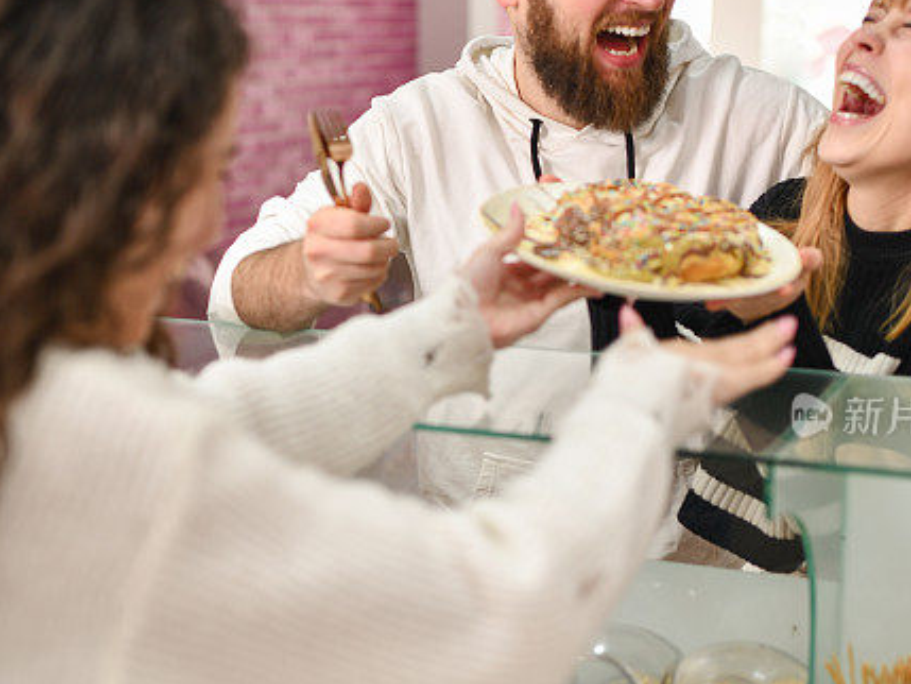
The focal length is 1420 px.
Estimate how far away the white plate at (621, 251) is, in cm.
110.9
